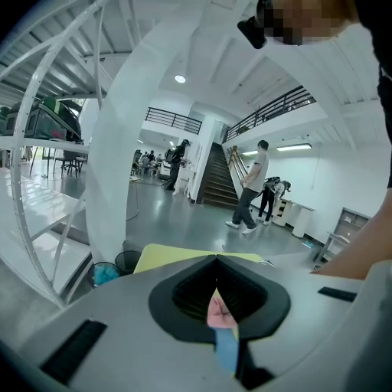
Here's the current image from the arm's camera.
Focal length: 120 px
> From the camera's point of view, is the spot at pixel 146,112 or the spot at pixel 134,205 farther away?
the spot at pixel 134,205
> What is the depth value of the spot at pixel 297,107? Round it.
1.7 meters
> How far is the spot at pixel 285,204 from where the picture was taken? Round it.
2.5 meters
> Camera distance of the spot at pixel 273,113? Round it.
2.6 meters
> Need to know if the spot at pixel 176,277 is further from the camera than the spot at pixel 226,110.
no
